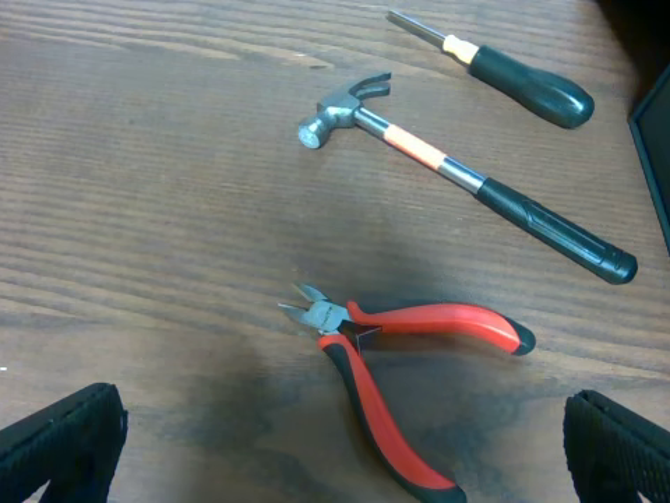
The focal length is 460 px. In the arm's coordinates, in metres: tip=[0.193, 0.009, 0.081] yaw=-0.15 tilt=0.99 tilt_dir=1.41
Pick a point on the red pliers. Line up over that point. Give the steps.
Red pliers: at (434, 319)
Where the gripper would land: (338, 461)
Offset right in the image ~ 0.040 m
Offset up in the image ~ 0.055 m
Image right, in the arm's axes = (cos(yaw), sin(yaw)) = (cos(-0.15), sin(-0.15)) = (0.989, -0.149)
Image up, in the arm's axes = (-sin(yaw), cos(yaw)) = (0.149, 0.989)
Move = offset right * image right + offset up * image up = 0.040 * (0.989, -0.149) + 0.055 * (0.149, 0.989) = (0.048, 0.048) m
Target = tip + move = (0.193, 0.009) + (0.048, 0.048) = (0.241, 0.057) m
Distance to move = sqrt(0.048**2 + 0.048**2) = 0.068 m
Already lined up (within 0.02 m)? 0.068 >= 0.02, so no
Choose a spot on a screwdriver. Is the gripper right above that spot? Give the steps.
Screwdriver: at (553, 97)
Where the gripper would land: (338, 461)
Offset right in the image ~ 0.119 m
Offset up in the image ~ 0.189 m
Image right, in the arm's axes = (cos(yaw), sin(yaw)) = (cos(-0.15), sin(-0.15)) = (0.989, -0.149)
Image up, in the arm's axes = (-sin(yaw), cos(yaw)) = (0.149, 0.989)
Move = offset right * image right + offset up * image up = 0.119 * (0.989, -0.149) + 0.189 * (0.149, 0.989) = (0.146, 0.169) m
Target = tip + move = (0.193, 0.009) + (0.146, 0.169) = (0.339, 0.178) m
Distance to move = sqrt(0.146**2 + 0.169**2) = 0.223 m
Lined up (within 0.02 m)? 0.223 >= 0.02, so no
